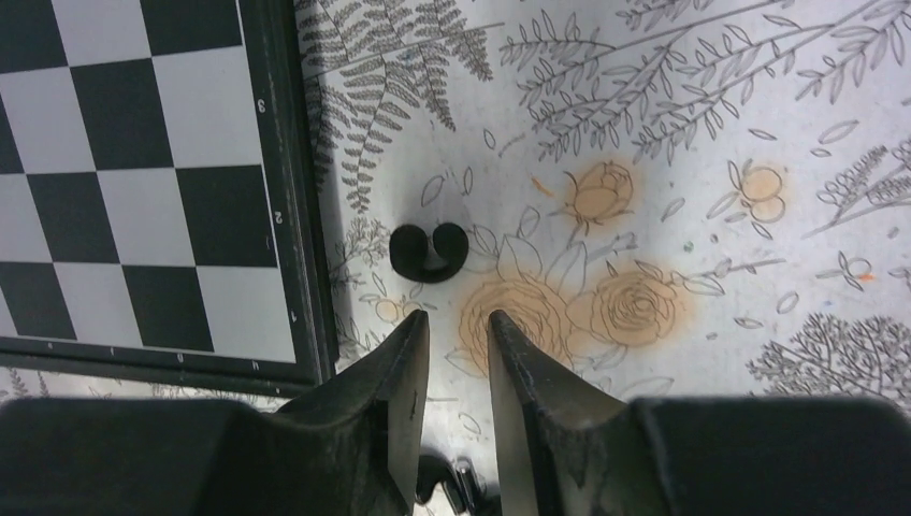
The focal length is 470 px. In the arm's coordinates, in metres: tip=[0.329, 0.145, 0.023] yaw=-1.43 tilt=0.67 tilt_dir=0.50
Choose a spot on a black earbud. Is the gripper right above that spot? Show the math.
Black earbud: pixel (409, 249)
Going straight down, the gripper lands at: (471, 301)
Gap right in the image ≈ -0.019 m
Gap up in the image ≈ 0.020 m
Image right, in the arm's axes = (cos(yaw), sin(yaw)) = (cos(-1.43), sin(-1.43)) = (0.140, -0.990)
Image up, in the arm's axes = (-sin(yaw), cos(yaw)) = (0.990, 0.140)
Move = gap right × image right + gap up × image up = -0.019 × (0.140, -0.990) + 0.020 × (0.990, 0.140) = (0.017, 0.022) m
Target = tip + move = (0.329, 0.145) + (0.017, 0.022) = (0.346, 0.167) m
Length of the move = √(0.017² + 0.022²) = 0.028 m
Lined up (within 0.02 m)? 0.028 ≥ 0.02, so no
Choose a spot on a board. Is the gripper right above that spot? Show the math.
Board: pixel (162, 266)
Going straight down, the gripper lands at: (471, 301)
Gap right in the image ≈ -0.114 m
Gap up in the image ≈ 0.011 m
Image right, in the arm's axes = (cos(yaw), sin(yaw)) = (cos(-1.43), sin(-1.43)) = (0.140, -0.990)
Image up, in the arm's axes = (-sin(yaw), cos(yaw)) = (0.990, 0.140)
Move = gap right × image right + gap up × image up = -0.114 × (0.140, -0.990) + 0.011 × (0.990, 0.140) = (-0.005, 0.114) m
Target = tip + move = (0.329, 0.145) + (-0.005, 0.114) = (0.324, 0.259) m
Length of the move = √((-0.005)² + 0.114²) = 0.114 m
Lined up (within 0.02 m)? 0.114 ≥ 0.02, so no
